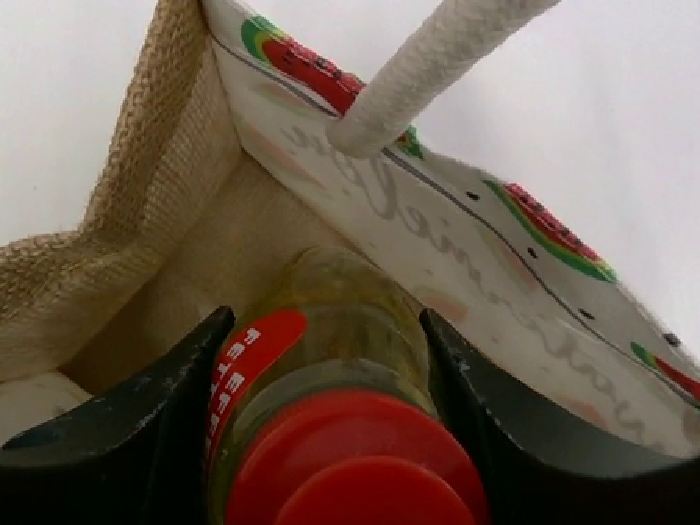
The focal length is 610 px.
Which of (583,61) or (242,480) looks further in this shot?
(583,61)

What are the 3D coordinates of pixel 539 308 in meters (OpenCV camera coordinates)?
(0.054, 0.013, 0.176)

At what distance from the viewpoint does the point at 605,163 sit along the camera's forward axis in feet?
0.947

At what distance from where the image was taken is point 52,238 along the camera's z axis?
0.122 m

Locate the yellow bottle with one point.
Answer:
[341,302]

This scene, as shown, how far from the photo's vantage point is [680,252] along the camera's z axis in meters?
0.288

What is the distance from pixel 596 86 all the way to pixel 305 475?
27.5cm

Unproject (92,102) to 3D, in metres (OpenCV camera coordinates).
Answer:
(-0.114, -0.071, 0.267)

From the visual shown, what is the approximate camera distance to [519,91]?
288 mm

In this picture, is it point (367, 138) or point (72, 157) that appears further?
point (72, 157)

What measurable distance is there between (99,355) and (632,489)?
244mm

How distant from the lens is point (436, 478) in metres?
0.071

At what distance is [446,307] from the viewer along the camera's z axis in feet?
0.799

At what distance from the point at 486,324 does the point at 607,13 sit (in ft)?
0.590

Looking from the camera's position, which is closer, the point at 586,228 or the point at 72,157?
the point at 72,157

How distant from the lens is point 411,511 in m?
0.070

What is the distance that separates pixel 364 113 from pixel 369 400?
0.220 ft

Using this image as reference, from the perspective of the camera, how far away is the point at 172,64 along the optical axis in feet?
0.428
